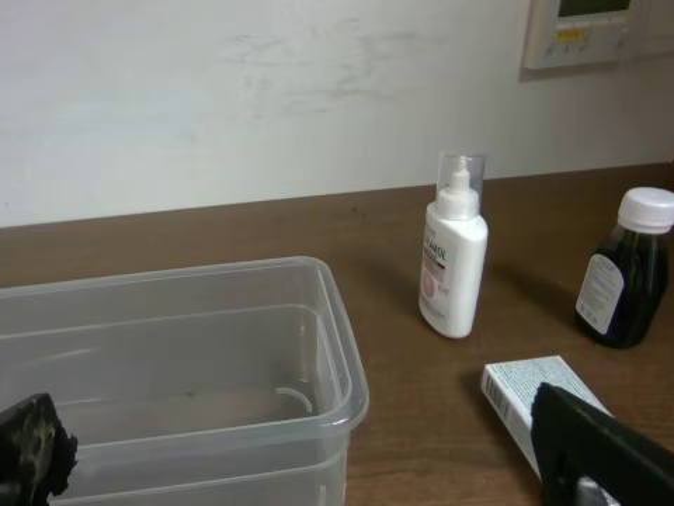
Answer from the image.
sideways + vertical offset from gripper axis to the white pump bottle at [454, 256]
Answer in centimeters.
right: 12.3 cm, down: 6.5 cm
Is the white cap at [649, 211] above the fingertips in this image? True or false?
true
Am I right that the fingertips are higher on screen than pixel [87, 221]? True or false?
false
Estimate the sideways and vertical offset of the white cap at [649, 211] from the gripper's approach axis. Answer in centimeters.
right: 23.7 cm, down: 2.5 cm
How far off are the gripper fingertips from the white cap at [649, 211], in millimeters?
313 mm
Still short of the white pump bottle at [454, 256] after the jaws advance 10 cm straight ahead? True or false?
true
